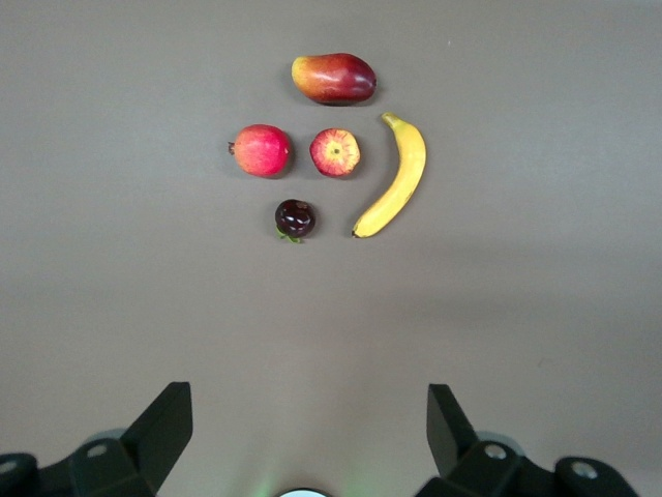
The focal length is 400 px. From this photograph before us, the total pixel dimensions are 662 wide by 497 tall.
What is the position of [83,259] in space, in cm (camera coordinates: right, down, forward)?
(-42.1, 1.1, 66.6)

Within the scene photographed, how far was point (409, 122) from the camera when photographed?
612 mm

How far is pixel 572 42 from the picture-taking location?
584mm

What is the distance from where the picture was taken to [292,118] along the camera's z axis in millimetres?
617

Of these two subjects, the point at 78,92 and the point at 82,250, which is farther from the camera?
the point at 82,250

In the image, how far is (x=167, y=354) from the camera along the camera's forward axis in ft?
2.260

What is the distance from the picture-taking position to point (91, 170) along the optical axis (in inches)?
25.24

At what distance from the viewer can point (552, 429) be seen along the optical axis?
0.683 meters

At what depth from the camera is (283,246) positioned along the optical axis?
2.134 feet

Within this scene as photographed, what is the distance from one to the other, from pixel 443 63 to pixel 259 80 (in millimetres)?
279

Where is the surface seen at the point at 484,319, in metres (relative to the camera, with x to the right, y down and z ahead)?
(0.247, 0.109, 0.656)

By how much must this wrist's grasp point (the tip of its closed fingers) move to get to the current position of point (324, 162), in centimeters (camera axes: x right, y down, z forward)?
(-0.4, -19.0, 39.8)

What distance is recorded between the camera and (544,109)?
60.0 cm

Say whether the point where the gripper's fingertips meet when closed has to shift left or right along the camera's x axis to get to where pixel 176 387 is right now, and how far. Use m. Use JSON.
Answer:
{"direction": "left", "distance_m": 0.046}

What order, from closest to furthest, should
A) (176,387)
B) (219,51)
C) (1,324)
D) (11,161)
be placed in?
1. (176,387)
2. (219,51)
3. (11,161)
4. (1,324)

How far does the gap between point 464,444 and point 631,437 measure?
0.781m

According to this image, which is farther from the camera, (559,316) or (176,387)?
(559,316)

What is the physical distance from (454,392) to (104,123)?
2.365 ft

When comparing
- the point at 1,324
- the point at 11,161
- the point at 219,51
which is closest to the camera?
the point at 219,51

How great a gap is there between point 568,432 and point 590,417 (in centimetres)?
4.4

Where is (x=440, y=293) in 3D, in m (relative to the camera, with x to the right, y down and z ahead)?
(0.172, 0.066, 0.652)

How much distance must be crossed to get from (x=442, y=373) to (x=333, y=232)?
30.0 cm

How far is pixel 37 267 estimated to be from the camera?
2.202 ft

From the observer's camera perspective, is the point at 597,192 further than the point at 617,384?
No

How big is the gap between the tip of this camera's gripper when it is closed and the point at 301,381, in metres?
0.549

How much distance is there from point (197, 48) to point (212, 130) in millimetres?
124

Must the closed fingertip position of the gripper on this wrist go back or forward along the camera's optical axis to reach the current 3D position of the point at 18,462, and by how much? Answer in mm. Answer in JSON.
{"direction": "back", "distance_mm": 66}
